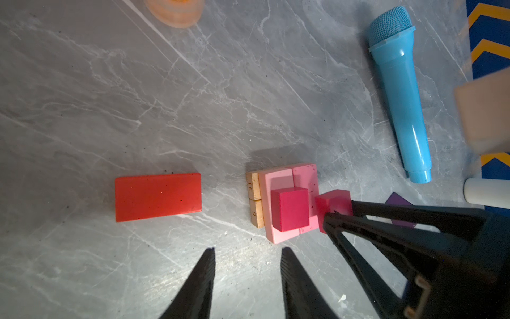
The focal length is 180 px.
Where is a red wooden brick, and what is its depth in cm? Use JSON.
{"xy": [157, 197], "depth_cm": 13.7}
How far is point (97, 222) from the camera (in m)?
0.135
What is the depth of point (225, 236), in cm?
17.3
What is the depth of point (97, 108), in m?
0.136
